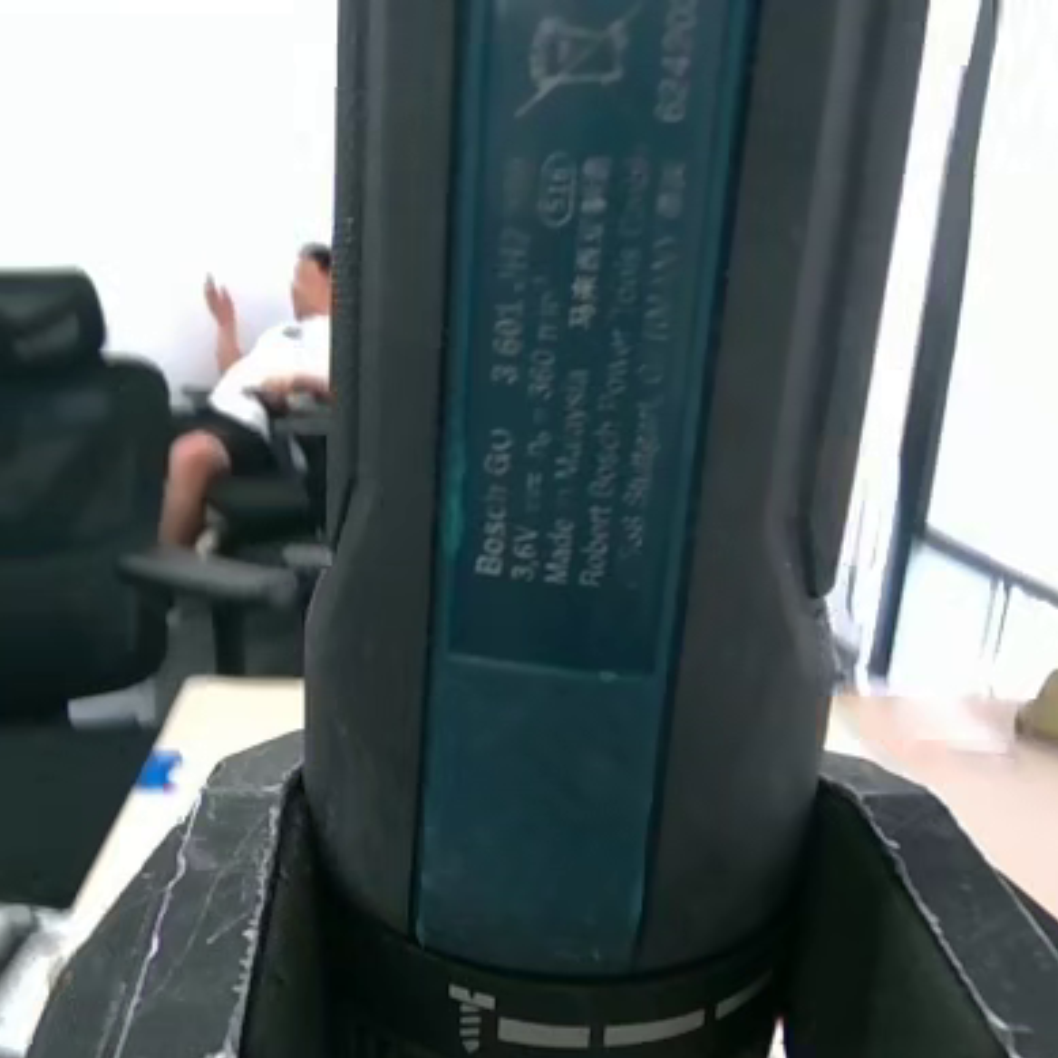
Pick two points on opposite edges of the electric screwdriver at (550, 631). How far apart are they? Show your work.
Physical span ≈ 3.3 cm
Opposite edges: (311, 619), (827, 647)
Span in pixels = √((827 - 311)² + (647 - 619)²) = 517 px
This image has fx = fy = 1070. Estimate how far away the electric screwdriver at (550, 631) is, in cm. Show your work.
Depth = focal length × physical span / span in pixels = 1070 × 3.3 / 517 = 6.8 cm
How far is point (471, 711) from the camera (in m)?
0.065
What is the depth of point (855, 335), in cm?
6.3
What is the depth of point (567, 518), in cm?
6.1
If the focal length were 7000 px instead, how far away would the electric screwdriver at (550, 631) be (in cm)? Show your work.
Depth = focal length × physical span / span in pixels = 7000 × 3.3 / 517 = 44.7 cm
